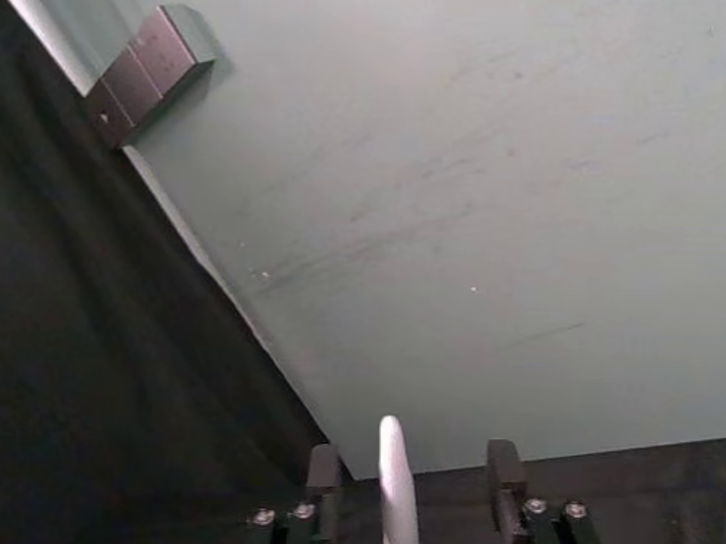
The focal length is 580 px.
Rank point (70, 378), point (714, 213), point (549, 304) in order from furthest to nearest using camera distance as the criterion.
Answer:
point (70, 378) → point (549, 304) → point (714, 213)

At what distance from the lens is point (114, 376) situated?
92.1 centimetres

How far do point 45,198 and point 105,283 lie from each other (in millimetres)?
158

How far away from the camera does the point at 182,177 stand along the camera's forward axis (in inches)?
36.46

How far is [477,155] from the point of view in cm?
66.9

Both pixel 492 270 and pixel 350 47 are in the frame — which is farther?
pixel 492 270

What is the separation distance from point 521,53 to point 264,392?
2.164 feet

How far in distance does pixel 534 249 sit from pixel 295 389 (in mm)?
516

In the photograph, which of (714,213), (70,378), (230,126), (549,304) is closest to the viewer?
(714,213)

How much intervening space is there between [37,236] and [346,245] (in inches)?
18.58

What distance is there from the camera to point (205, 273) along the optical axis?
967 millimetres

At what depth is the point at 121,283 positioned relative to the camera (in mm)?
930

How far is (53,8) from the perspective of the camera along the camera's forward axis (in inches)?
34.73

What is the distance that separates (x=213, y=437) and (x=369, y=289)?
1.258 ft

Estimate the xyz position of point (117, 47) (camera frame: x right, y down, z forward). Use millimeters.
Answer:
(-367, -336, 860)

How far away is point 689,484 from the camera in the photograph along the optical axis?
335 millimetres

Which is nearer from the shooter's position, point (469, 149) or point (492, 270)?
point (469, 149)

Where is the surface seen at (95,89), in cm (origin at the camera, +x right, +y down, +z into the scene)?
(-40.6, -27.8, 87.6)

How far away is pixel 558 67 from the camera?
582 mm

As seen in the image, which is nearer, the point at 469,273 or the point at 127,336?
the point at 469,273

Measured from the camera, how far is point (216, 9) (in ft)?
2.451

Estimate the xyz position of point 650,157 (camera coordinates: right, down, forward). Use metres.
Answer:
(0.294, -0.118, 0.582)

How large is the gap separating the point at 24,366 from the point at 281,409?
1.278 feet
